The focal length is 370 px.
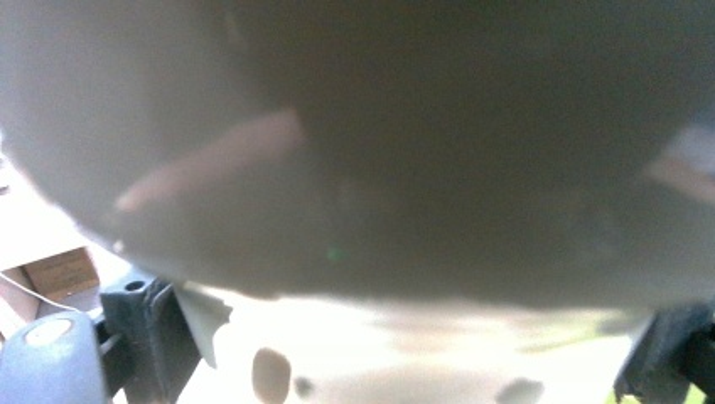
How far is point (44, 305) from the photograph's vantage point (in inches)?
59.18

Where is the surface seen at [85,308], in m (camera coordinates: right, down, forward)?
(-1.112, 0.436, 1.481)

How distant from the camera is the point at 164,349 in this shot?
0.076 m

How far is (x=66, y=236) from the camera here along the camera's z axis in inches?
49.06

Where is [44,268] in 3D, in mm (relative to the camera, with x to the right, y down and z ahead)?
(-1303, 276, 1511)

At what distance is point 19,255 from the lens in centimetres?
118.4

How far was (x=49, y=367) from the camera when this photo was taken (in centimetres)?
6.0

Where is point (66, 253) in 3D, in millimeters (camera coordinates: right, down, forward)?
(-1245, 219, 1552)

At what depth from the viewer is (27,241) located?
118.5cm

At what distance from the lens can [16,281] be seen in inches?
52.49

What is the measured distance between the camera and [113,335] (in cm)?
7.3

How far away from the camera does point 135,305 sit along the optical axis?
7.1 cm
